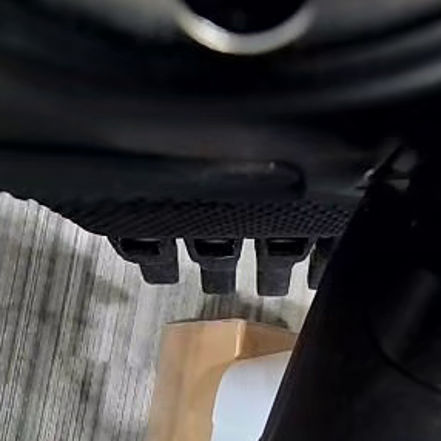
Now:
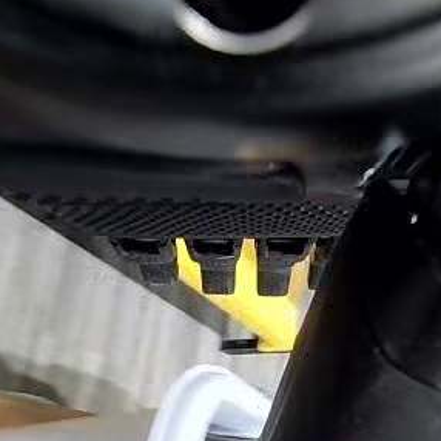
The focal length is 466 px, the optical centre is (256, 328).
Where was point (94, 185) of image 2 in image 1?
on the gripper
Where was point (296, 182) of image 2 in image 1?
on the gripper
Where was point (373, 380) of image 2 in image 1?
on the gripper
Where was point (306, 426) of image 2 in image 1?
on the gripper
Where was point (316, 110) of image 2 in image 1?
on the gripper
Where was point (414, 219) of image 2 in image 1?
on the gripper
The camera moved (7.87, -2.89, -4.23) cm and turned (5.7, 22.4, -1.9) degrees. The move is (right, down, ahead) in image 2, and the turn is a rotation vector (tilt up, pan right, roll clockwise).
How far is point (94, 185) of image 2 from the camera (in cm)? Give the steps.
In image 1: it moves with the camera, so can't triangulate
Estimated depth ~ 6.4 cm
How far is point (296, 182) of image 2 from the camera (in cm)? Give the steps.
In image 1: it moves with the camera, so can't triangulate
Estimated depth ~ 6.0 cm
